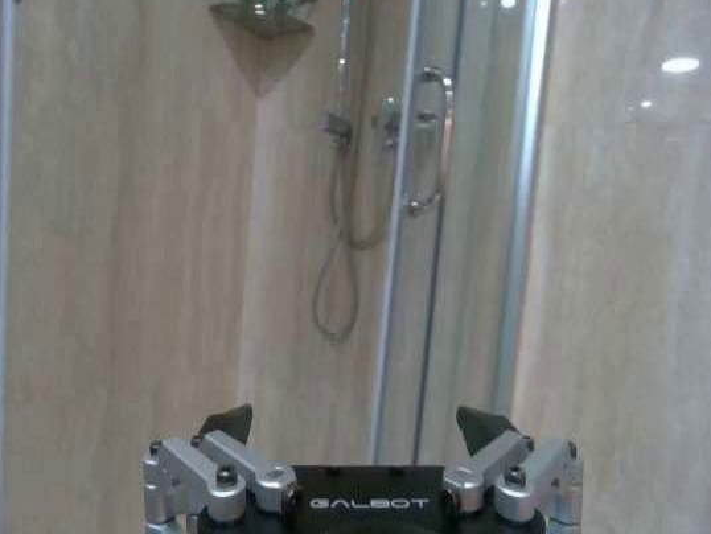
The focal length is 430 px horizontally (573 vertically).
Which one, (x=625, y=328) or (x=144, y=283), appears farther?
(x=144, y=283)

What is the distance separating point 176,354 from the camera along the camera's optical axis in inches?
49.72

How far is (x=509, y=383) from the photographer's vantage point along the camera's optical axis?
0.957 m

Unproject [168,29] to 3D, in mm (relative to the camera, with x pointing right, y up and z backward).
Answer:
(-519, 490, -1155)

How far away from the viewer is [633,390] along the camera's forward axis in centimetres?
82.9

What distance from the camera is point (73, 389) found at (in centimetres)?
103.0

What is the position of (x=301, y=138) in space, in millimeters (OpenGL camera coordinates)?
(-172, 300, -1333)

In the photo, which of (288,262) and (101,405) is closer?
(101,405)

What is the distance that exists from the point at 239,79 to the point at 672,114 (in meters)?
1.128

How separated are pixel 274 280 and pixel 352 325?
1.050 feet

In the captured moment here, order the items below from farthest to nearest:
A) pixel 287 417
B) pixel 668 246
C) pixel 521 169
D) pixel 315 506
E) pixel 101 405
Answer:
pixel 287 417, pixel 101 405, pixel 521 169, pixel 668 246, pixel 315 506

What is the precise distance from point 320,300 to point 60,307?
2.188 ft

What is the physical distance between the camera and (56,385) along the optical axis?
99.5cm

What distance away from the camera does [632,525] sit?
32.30 inches

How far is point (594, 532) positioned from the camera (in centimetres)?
85.6

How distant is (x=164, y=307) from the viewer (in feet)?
3.992

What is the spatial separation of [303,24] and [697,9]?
956 millimetres

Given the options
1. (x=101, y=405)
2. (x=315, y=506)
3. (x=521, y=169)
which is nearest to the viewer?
(x=315, y=506)

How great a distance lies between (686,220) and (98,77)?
1.276 metres

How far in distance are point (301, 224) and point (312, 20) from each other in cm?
47.1

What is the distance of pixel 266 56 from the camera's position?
4.680 ft

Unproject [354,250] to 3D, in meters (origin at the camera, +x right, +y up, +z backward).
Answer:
(-0.007, 0.034, -1.205)

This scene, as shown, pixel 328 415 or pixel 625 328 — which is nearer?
pixel 625 328
